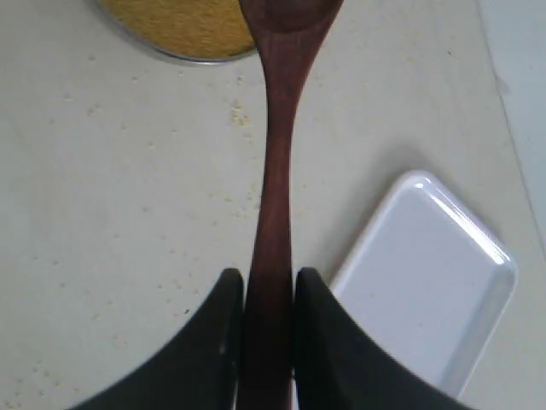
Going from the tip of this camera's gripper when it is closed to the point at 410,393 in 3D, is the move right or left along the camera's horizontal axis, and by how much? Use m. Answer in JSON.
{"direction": "right", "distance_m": 0.022}

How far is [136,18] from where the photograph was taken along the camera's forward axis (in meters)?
0.218

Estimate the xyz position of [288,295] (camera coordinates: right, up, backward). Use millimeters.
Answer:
(4, -26, -100)

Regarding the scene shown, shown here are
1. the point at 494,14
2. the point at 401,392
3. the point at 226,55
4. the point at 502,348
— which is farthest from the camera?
the point at 502,348

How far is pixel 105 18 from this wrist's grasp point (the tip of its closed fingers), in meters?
0.155

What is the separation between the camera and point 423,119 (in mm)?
372

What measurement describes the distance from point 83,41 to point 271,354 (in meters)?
0.227

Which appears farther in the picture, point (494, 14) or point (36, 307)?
point (494, 14)

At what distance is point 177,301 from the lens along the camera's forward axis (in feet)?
0.948

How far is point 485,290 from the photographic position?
1.390 feet

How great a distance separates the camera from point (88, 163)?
10.14 inches

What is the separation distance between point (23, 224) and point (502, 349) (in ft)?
1.501

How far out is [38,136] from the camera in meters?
0.245

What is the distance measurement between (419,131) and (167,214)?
0.751 ft

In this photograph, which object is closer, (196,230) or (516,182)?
(196,230)

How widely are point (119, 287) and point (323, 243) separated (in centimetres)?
15.6

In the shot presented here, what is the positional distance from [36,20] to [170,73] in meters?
0.078

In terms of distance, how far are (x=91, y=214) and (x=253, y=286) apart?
194mm

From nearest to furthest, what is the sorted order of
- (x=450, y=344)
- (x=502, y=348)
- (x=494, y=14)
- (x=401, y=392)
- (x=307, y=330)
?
(x=401, y=392)
(x=307, y=330)
(x=494, y=14)
(x=450, y=344)
(x=502, y=348)

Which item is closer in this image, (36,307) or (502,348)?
(36,307)

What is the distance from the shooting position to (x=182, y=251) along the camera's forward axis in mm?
288

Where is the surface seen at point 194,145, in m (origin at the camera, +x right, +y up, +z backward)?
(-0.052, 0.028, -0.285)

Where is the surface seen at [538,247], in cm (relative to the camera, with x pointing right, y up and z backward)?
(28.9, -6.5, -45.8)

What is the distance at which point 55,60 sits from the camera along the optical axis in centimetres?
24.5

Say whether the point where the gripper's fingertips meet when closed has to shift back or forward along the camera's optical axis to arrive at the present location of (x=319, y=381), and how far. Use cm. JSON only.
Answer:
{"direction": "back", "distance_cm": 4.6}

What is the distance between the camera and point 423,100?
0.370 metres

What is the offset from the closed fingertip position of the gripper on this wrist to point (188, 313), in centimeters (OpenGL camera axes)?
(-5.7, -5.6, -17.3)
